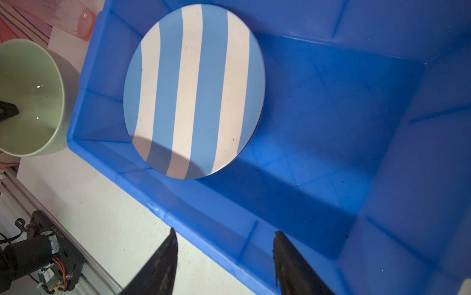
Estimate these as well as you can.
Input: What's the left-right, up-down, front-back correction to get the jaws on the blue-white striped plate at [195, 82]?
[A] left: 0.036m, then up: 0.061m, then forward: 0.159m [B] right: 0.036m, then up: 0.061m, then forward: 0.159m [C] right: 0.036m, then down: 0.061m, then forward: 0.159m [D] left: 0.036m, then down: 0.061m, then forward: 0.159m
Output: [A] left: 0.036m, then up: 0.061m, then forward: 0.159m
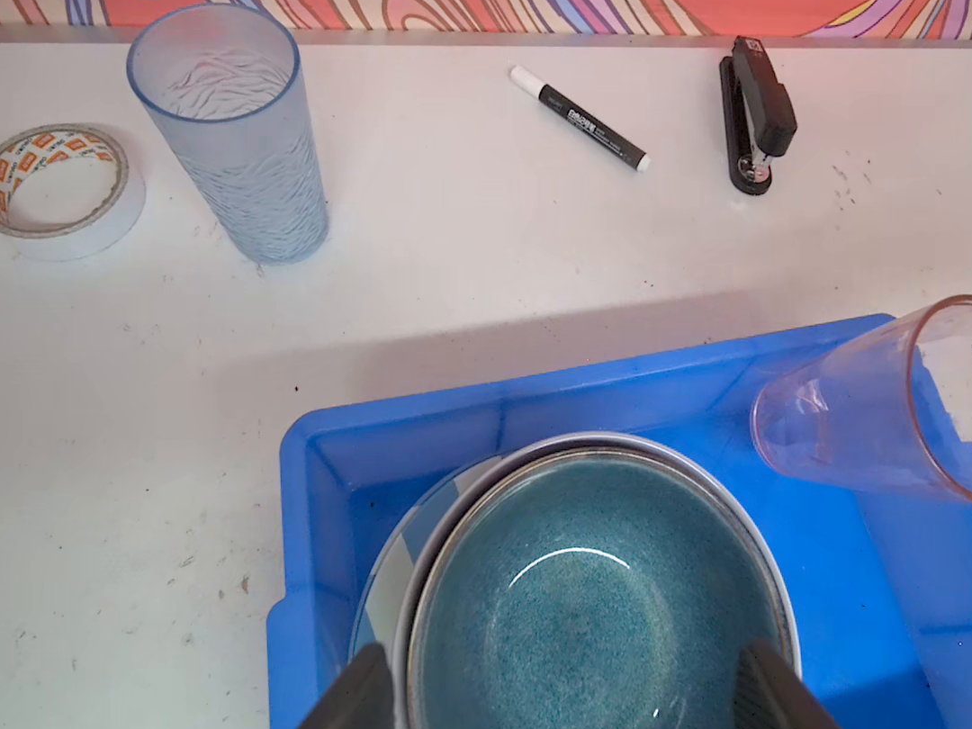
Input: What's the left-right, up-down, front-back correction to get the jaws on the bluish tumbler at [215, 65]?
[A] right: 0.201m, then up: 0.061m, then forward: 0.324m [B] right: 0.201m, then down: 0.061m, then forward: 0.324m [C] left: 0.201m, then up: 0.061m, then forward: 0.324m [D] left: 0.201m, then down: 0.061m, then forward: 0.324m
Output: [C] left: 0.201m, then up: 0.061m, then forward: 0.324m
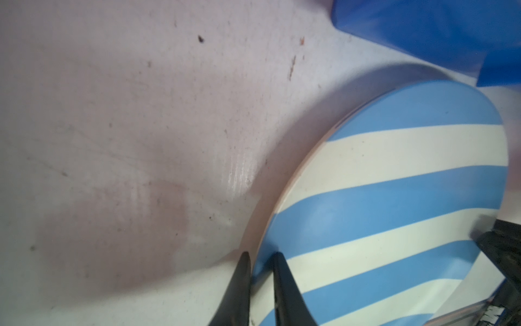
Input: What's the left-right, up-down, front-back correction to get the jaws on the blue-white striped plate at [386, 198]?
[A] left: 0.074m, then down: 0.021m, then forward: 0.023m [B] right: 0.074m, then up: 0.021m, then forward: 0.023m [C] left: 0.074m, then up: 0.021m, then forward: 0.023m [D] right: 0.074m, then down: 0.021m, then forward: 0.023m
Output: [B] right: 0.074m, then up: 0.021m, then forward: 0.023m
